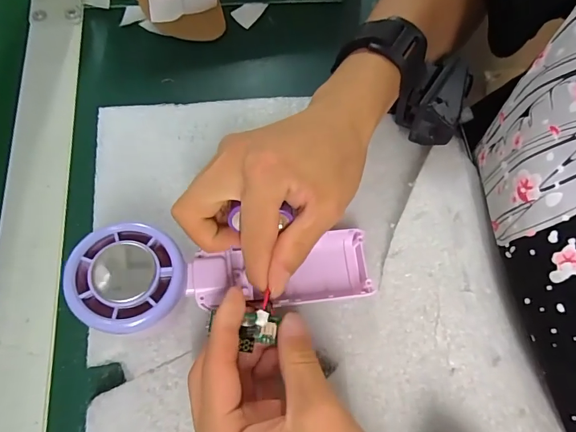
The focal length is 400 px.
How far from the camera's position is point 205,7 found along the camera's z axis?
341 mm

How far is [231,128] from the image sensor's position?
0.965 feet

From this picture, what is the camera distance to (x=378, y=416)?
0.23 meters

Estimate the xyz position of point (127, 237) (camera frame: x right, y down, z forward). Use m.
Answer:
(-0.083, 0.011, 0.208)

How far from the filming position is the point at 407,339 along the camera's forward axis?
24.3cm

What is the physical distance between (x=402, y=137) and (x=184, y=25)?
202mm

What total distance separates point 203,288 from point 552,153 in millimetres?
202

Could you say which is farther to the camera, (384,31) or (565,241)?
(384,31)

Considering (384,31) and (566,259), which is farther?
(384,31)

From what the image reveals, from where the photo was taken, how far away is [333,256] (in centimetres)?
25.5

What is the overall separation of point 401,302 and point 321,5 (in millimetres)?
269

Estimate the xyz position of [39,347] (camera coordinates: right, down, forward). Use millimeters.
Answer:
(-151, 81, 247)

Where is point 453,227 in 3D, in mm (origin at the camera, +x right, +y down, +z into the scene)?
(111, 8, 262)

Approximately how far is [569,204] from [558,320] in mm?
62

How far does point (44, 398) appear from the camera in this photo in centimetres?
23.8

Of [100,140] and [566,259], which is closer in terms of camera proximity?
[566,259]

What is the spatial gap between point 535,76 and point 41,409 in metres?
0.34

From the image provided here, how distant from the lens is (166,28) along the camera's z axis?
0.33 meters

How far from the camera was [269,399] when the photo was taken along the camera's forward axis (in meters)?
0.21

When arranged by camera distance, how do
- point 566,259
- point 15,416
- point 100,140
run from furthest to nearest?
point 100,140, point 15,416, point 566,259

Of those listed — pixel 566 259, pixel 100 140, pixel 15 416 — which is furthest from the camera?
pixel 100 140

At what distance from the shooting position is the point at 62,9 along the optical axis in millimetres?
334

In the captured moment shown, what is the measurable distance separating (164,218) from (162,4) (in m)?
0.19
